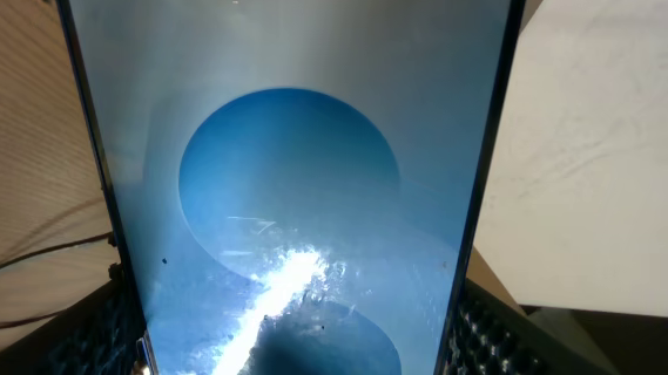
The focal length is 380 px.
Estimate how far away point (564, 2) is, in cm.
36.0
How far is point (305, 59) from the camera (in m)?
0.068
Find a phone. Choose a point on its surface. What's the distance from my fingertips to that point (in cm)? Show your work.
Where the fingertips would meet: pixel (291, 299), depth ~ 9.5 cm
Phone: pixel (294, 74), depth ~ 6.9 cm
Ahead = object depth - fingertip depth = 6.9 - 9.5 = -2.6 cm
Right of the fingertips ~ 0.1 cm
Down from the fingertips ~ -5.0 cm
Straight-line distance = sqrt(ahead**2 + right**2 + down**2) = sqrt((-2.6)**2 + 0.1**2 + (-5.0)**2) = 5.6 cm
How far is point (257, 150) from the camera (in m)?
0.075
